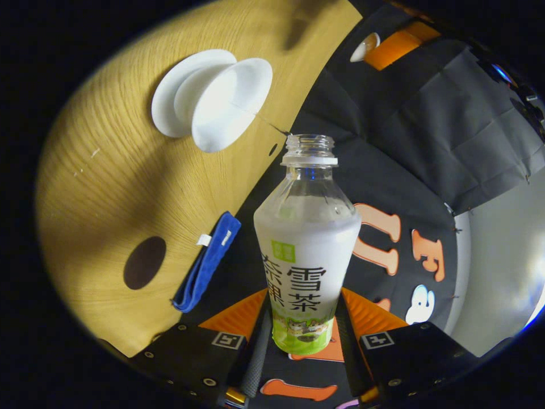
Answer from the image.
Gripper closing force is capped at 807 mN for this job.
Question: Can you tell how far the point at <402, 178> is from the camera?
Answer: 0.643 m

Question: At what distance from the camera does the bottle at <306, 244> appear?
Answer: 0.073 m

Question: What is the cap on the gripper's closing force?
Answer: The closing force is capped at 807 mN.

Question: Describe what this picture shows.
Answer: A gripper holds a labelled drink bottle near a wooden tabletop with white dishes and a folded blue cloth, beside a dark surface with orange letters.

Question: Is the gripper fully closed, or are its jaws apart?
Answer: The jaws are apart, with an object held between them.

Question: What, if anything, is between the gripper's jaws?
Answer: A clear-topped plastic bottle with a white and green label is between the jaws.

